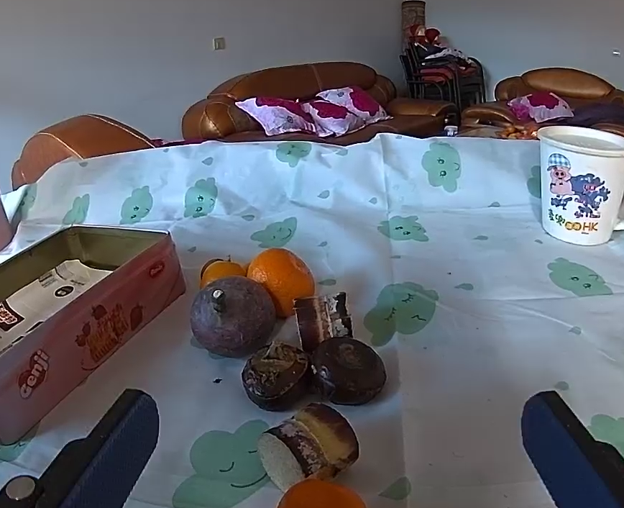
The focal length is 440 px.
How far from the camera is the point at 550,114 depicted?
3.03 m

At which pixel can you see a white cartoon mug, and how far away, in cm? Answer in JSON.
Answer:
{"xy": [585, 186], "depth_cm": 33.0}

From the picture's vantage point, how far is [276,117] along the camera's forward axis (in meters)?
2.61

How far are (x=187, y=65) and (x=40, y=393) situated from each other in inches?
117.24

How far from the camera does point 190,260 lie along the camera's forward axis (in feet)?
1.30

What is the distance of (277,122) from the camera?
8.559ft

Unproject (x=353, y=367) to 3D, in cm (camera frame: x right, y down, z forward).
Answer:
(2.0, 5.7, 21.6)

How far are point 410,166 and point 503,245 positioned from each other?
15.7cm

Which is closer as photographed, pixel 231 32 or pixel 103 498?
pixel 103 498

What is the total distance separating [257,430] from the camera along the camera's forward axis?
0.683ft

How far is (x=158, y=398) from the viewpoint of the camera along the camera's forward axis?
0.23m

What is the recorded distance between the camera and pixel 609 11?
297.9 cm

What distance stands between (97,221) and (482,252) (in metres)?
0.46

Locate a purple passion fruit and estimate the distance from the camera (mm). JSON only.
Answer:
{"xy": [231, 316], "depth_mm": 244}

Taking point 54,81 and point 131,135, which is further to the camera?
point 54,81

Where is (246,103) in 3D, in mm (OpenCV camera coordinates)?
(-432, -969, 2726)

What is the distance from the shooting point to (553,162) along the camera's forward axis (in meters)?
0.35

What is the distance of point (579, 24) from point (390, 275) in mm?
4412

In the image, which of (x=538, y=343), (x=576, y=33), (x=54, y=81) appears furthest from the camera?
(x=576, y=33)

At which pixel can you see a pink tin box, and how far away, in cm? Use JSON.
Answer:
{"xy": [75, 347], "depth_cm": 24.6}

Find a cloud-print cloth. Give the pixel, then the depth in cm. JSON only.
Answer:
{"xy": [621, 347], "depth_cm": 22.2}
